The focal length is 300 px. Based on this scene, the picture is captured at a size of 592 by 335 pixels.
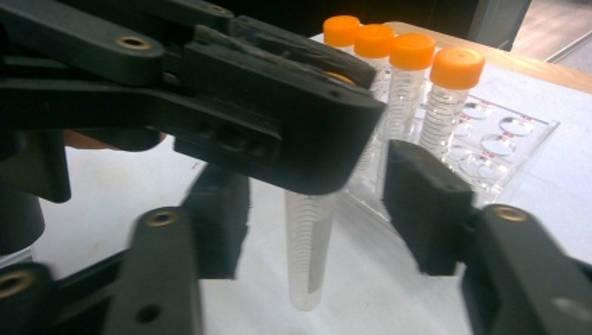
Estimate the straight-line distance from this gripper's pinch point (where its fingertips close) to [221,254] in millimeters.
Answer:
46

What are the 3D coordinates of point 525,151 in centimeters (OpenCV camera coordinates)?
(12.3, -0.8, 16.1)

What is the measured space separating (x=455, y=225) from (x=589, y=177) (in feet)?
0.799

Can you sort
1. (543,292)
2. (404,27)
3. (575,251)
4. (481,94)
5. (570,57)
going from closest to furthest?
(543,292)
(575,251)
(481,94)
(404,27)
(570,57)

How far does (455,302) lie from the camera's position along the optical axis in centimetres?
17.5

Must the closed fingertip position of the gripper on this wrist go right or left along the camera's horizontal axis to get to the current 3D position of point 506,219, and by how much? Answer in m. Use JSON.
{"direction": "right", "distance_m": 0.042}

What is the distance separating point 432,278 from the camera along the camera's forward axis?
186 mm

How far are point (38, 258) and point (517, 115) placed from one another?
1.091 ft

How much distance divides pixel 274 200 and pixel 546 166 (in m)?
0.224

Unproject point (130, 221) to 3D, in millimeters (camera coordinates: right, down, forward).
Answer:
(-126, 41, 231)

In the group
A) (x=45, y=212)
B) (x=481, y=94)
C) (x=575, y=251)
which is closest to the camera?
(x=575, y=251)

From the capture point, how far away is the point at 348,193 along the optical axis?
0.239 metres

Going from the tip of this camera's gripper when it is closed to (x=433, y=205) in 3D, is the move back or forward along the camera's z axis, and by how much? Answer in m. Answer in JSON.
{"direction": "back", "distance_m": 0.033}

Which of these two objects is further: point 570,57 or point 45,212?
point 570,57

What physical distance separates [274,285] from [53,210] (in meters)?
0.195

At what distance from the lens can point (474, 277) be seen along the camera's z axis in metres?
0.074

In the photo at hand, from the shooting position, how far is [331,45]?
0.176 m

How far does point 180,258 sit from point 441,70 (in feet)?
0.422

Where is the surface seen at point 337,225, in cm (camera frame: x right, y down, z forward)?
(3.0, 4.2, 21.9)

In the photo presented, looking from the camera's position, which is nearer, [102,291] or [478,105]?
[102,291]

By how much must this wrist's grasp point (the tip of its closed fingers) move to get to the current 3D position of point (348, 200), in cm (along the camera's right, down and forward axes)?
(3.2, 1.9, 12.3)

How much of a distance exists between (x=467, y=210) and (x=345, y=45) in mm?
125

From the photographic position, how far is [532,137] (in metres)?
0.168

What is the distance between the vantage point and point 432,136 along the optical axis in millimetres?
157

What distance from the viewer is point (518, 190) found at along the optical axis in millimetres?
231

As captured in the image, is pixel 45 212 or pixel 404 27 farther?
pixel 404 27

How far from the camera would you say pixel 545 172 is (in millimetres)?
243
